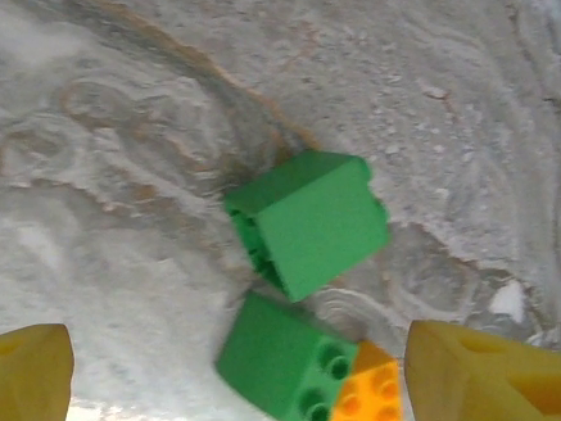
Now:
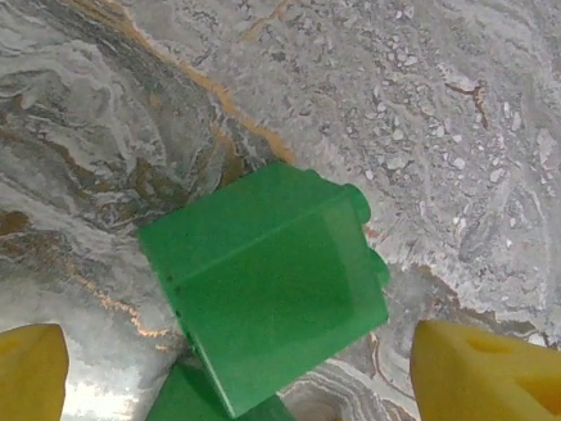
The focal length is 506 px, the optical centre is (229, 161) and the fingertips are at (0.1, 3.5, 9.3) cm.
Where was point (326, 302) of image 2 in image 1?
[348, 229]
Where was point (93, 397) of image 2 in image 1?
[196, 312]
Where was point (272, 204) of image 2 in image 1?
[310, 171]
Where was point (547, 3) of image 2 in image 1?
[492, 32]
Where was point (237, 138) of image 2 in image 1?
[282, 135]
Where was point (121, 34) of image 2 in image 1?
[208, 71]
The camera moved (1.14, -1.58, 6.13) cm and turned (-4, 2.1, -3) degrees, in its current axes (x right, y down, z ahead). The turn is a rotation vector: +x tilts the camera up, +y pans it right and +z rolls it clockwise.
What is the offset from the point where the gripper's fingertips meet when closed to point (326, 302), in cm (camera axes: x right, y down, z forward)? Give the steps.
Match in image 1: (348, 229)
Lens distortion: small
Corrected for the turn = (348, 229) rotated by (4, -2.1, 3) degrees = (325, 198)
Shift in y = 198 - 302 = -104 px
Pixels from centre = 198 - 161 = 37 px
Depth = (focal length * move down - pixels from centre * move ahead) / shift = (506 * (-1.58) - 37 * 6.13) / (-104) = (-799.48 - 226.81) / (-104) = -1026.29 / (-104) = 9.9 cm
Right of the camera = (x - centre x) * depth / focal length = (326 - 229) * 9.9 / 506 = 1.9 cm
Down from the camera = (y - centre y) * depth / focal length = (302 - 161) * 9.9 / 506 = 2.8 cm
Offset = (right, down, depth) - fingertips = (1.9, 2.8, 9.9) - (0.1, 3.5, 9.3) = (1.8, -0.7, 0.6) cm
Between the fingers? maybe
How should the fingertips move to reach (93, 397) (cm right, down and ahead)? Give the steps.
Match in image 1: (196, 312)
Lens distortion: small
Corrected for the turn = (196, 312) rotated by (4, -2.1, 3) degrees = (171, 272)
Shift in y = 272 - 397 = -125 px
Pixels from centre = 272 - 161 = 111 px
Depth = (focal length * move down - pixels from centre * move ahead) / shift = (506 * (-1.58) - 111 * 6.13) / (-125) = (-799.48 - 680.43) / (-125) = -1479.91 / (-125) = 11.8 cm
Right of the camera = (x - centre x) * depth / focal length = (93 - 229) * 11.8 / 506 = -3.2 cm
Down from the camera = (y - centre y) * depth / focal length = (397 - 161) * 11.8 / 506 = 5.5 cm
Offset = (right, down, depth) - fingertips = (-3.2, 5.5, 11.8) - (0.1, 3.5, 9.3) = (-3.3, 2.0, 2.5) cm
Between the fingers? no
